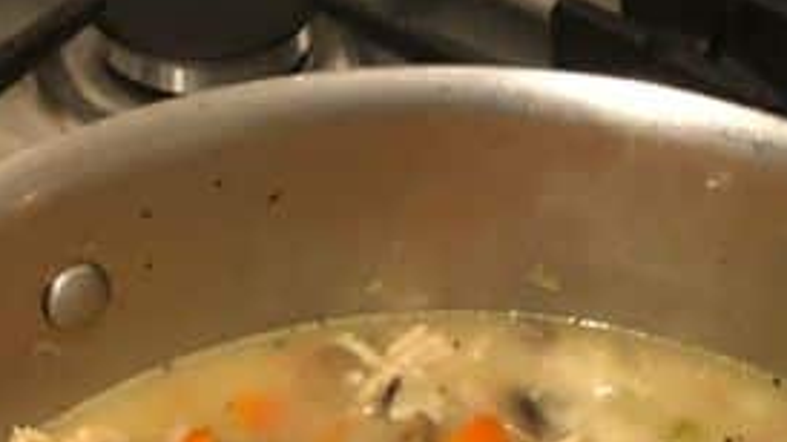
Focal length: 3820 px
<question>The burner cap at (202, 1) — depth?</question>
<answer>Depth: 91.9 cm.</answer>
